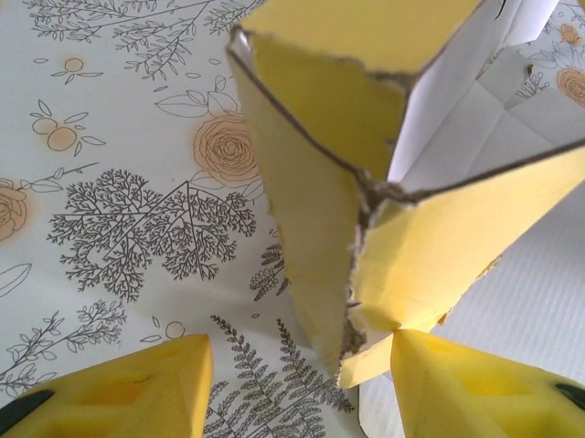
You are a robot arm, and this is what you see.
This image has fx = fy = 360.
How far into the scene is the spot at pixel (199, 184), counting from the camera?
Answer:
I'd estimate 0.170 m.
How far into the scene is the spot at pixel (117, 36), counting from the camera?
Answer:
I'd estimate 0.187 m.
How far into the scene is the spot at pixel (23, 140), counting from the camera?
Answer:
I'd estimate 0.158 m.
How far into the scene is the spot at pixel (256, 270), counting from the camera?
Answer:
I'd estimate 0.162 m.
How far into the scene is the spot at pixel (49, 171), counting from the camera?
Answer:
I'd estimate 0.156 m.
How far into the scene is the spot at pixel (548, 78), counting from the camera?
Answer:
I'd estimate 0.256 m.
